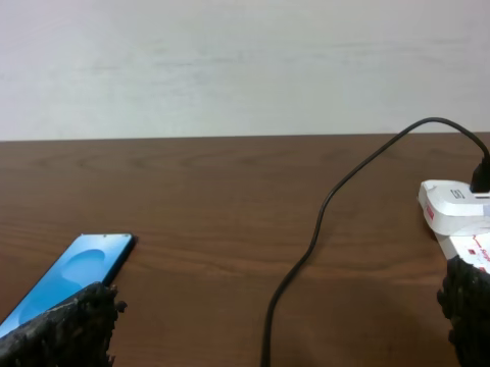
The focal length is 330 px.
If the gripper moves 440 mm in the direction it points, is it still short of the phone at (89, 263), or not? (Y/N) N
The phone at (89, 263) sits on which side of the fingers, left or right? left
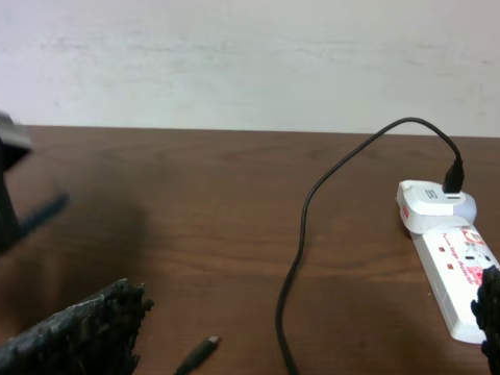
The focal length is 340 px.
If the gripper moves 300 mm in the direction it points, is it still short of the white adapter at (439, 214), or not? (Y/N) N
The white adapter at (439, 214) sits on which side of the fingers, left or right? right
